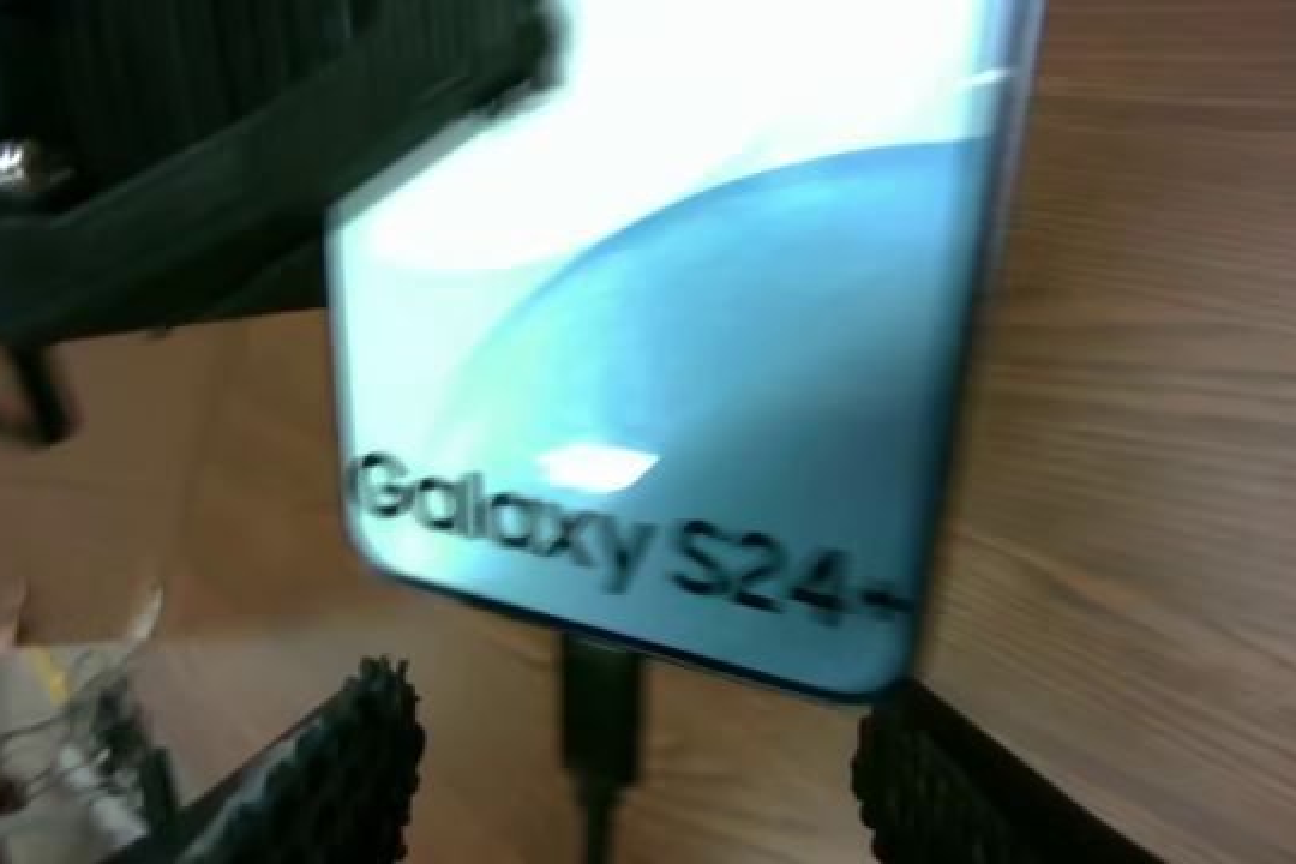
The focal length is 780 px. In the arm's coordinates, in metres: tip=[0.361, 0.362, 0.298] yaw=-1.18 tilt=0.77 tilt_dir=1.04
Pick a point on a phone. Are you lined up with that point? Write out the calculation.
Phone: pixel (656, 274)
Going straight down, the gripper lands at: (997, 602)
Gap right in the picture ≈ 0.011 m, ignoring height (the point only appears left of the landing spot because of the viewpoint)
Gap up in the picture ≈ 0.048 m
Picture right, in the arm's axes = (cos(yaw), sin(yaw)) = (cos(-1.18), sin(-1.18)) = (0.381, -0.925)
Picture up, in the arm's axes = (-sin(yaw), cos(yaw)) = (0.925, 0.381)
Move = gap right * picture right + gap up * picture up = 0.011 * (0.381, -0.925) + 0.048 * (0.925, 0.381) = (0.049, 0.008) m
Goal = tip + move = (0.361, 0.362) + (0.049, 0.008) = (0.410, 0.370) m
Distance to move = sqrt(0.049^2 + 0.008^2) = 0.050 m
Lined up (within 0.02 m)? 0.050 >= 0.02, so no
